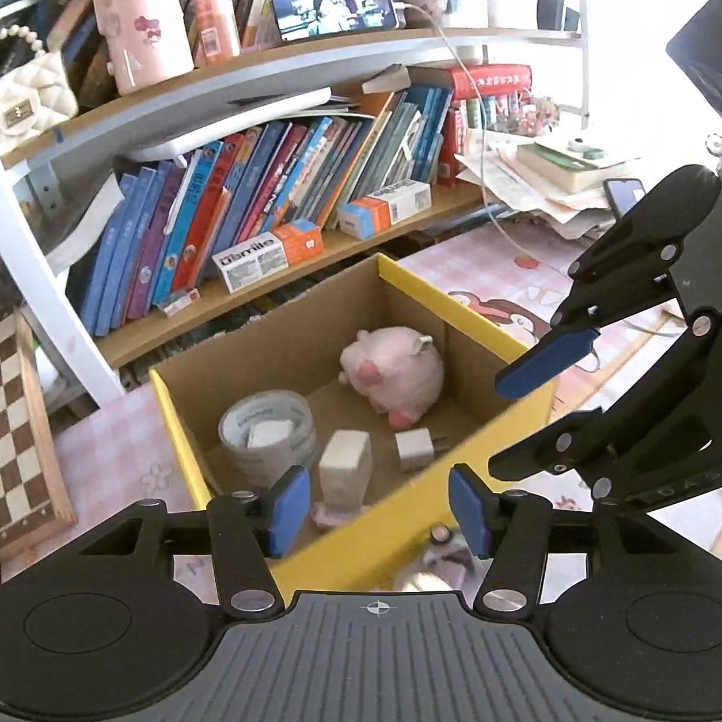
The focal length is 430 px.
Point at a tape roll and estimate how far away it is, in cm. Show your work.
Location: (262, 466)
Opposite edges: (229, 454), (312, 419)
Span in the image = √((312 − 229)² + (454 − 419)²) = 90 px
True span ≈ 7.5 cm
Distance = focal length × true span ÷ span in the image = 430 × 7.5 ÷ 90 = 35.8 cm
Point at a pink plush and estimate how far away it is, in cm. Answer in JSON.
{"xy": [393, 364], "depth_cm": 34.7}
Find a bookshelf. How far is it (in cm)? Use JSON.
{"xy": [137, 338], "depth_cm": 49.6}
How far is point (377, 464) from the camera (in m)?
0.37
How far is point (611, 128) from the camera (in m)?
0.67
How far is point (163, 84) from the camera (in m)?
0.33
